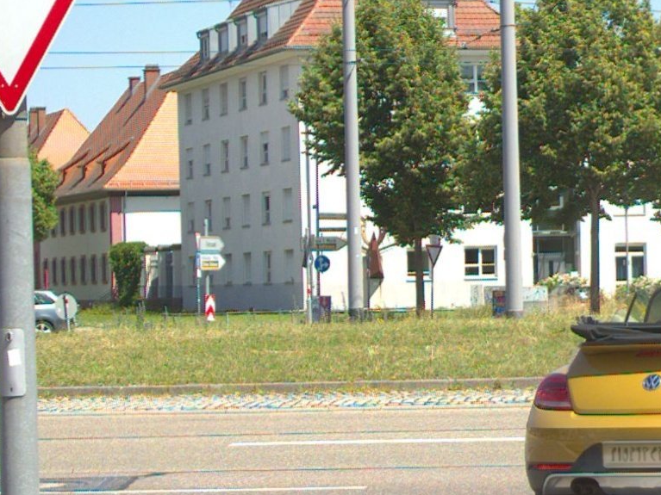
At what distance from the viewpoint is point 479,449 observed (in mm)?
22573

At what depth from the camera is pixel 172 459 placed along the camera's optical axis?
73.8ft

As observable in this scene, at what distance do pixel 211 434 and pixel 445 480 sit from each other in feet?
17.9

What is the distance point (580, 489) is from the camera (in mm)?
16159

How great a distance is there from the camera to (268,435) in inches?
972

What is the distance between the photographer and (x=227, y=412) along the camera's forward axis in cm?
2756

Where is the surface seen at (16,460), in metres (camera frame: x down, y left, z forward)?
(1.63, 2.40, 22.70)

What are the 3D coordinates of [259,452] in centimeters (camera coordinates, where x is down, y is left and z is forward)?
(158, 54, 2286)

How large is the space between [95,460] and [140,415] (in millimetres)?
5232

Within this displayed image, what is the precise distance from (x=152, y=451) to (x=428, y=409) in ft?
16.1

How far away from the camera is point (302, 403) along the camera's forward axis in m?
28.5

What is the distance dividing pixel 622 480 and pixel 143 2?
369cm

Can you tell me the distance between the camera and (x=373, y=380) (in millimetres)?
30427

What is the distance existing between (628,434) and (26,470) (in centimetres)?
726

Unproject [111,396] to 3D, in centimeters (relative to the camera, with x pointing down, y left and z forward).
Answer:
(148, 219, 2965)

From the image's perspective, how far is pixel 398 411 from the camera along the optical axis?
2690cm

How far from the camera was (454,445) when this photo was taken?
75.6 feet

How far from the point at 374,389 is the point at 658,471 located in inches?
555
